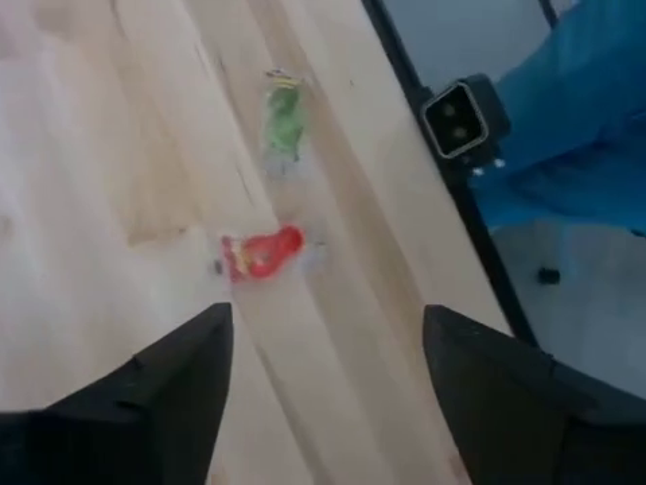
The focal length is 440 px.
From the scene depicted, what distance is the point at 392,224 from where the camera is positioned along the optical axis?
314 millimetres

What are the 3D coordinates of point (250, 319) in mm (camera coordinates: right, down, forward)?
(-43, 46, 257)

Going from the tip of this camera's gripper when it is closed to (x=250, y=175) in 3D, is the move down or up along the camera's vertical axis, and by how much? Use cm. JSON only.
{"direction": "up", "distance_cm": 6.2}

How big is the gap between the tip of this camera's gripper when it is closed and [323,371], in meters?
0.171

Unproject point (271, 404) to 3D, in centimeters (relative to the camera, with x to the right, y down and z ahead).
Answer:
(-3.1, 9.5, 25.2)

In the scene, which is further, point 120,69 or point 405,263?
point 405,263

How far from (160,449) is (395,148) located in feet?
0.972

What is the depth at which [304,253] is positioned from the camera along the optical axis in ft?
0.922

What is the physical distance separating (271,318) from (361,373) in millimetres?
70

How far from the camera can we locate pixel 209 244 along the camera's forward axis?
255mm

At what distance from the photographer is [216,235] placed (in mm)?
258

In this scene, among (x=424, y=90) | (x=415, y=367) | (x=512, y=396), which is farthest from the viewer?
(x=424, y=90)

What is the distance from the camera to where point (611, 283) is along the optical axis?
66.72 inches

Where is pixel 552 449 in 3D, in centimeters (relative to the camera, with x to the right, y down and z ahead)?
(3.3, 3.0, 6.4)

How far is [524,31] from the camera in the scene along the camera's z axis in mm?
1621

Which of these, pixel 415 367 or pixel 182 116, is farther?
pixel 415 367

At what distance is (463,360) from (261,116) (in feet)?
0.776

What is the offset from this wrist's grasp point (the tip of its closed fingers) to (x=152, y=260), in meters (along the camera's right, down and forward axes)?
(-0.098, -0.010, 0.129)

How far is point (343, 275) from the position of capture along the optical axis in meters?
0.289

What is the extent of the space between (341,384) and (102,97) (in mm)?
225

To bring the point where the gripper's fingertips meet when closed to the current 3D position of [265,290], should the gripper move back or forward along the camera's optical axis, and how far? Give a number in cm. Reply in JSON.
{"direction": "forward", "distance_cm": 15.5}

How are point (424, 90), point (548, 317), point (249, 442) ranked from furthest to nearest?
point (548, 317), point (424, 90), point (249, 442)

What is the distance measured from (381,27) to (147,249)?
25.1 cm

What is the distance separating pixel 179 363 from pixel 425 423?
0.261 m

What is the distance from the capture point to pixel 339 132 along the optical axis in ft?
1.021

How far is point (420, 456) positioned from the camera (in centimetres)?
28.7

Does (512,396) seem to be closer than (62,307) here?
Yes
